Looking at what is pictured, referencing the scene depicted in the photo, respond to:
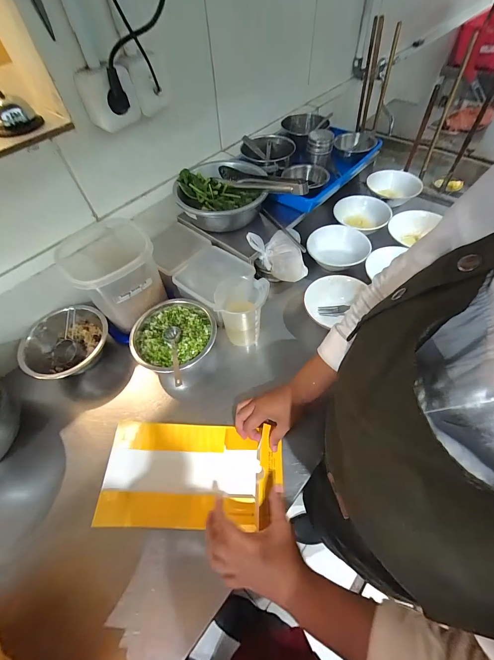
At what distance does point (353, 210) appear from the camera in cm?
80.6

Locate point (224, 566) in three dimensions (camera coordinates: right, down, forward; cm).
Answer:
(-2.9, 30.0, 35.3)

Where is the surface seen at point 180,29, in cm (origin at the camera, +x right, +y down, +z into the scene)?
(-11.5, -52.1, 48.1)

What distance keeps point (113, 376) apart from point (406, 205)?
0.95 meters

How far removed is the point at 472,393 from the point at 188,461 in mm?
437

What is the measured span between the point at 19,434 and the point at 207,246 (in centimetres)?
56.3

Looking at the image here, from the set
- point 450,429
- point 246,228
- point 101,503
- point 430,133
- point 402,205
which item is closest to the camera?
point 450,429

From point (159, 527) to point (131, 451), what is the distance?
12.6 centimetres

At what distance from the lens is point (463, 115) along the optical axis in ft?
3.44

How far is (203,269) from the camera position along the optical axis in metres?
0.64

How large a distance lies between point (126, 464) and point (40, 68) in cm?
68.4

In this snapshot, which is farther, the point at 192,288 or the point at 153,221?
the point at 153,221

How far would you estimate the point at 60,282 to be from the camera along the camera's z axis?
566 millimetres

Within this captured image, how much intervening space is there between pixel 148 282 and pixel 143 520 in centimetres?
41.4

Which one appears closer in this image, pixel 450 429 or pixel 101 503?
pixel 450 429

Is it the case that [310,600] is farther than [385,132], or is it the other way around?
[385,132]

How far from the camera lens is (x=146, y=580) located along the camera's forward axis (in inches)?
15.82

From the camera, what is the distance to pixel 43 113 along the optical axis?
56.4 cm

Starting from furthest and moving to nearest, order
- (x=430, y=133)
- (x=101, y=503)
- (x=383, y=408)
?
(x=430, y=133)
(x=101, y=503)
(x=383, y=408)

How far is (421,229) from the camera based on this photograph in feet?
2.40

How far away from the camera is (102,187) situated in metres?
0.65

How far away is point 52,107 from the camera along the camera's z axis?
529mm

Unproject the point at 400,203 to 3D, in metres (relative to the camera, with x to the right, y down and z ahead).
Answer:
(0.460, -0.378, 0.832)
